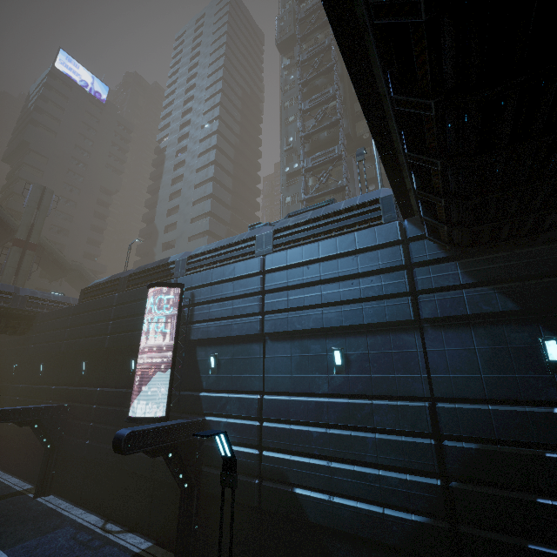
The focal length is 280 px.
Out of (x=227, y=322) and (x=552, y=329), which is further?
(x=227, y=322)

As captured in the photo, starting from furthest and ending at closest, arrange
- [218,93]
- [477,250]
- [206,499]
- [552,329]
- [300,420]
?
[218,93] → [206,499] → [300,420] → [477,250] → [552,329]

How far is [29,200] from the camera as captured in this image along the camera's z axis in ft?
115

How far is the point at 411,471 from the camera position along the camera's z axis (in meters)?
7.93

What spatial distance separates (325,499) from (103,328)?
1677 cm

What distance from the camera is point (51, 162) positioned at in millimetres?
51156

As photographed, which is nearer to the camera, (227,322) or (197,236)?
(227,322)

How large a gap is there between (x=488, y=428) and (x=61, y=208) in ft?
214

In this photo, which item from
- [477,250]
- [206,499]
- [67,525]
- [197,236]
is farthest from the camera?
[197,236]

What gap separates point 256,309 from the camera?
12.2m

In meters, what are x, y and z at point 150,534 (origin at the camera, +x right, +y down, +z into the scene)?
(-5.57, 11.12, 12.09)

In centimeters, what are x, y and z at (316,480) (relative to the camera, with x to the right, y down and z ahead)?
(122, 652, 898)

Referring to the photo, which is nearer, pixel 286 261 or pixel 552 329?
pixel 552 329

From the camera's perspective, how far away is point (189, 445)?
1103cm

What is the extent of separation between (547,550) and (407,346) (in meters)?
5.02

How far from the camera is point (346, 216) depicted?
11539 millimetres

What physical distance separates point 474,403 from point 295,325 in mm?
6002

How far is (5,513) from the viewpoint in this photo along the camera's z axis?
14.3 meters

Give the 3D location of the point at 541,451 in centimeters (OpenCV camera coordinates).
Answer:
(625, 410, 661)

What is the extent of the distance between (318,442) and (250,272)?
24.0 ft

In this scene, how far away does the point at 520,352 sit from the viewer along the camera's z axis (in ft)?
24.3

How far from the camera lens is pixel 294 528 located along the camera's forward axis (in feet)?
29.9

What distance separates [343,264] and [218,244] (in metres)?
7.73
